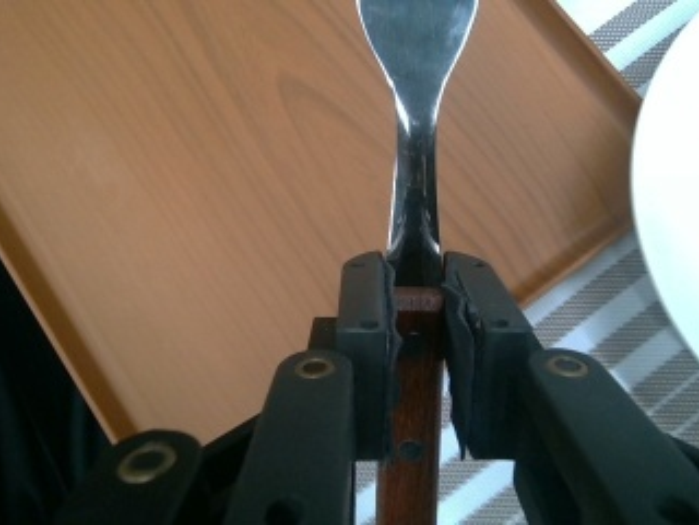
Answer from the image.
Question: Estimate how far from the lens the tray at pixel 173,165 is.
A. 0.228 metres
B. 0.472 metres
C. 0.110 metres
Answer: A. 0.228 metres

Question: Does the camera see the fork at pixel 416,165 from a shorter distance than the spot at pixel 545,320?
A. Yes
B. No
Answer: A. Yes

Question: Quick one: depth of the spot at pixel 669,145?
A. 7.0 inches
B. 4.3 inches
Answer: A. 7.0 inches

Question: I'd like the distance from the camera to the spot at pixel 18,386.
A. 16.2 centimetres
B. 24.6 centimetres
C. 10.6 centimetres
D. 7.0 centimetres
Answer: B. 24.6 centimetres

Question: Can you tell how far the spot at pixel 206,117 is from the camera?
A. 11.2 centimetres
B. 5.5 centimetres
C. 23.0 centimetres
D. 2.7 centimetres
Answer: C. 23.0 centimetres

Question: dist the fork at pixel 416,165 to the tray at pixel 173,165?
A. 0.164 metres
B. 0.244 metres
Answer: A. 0.164 metres

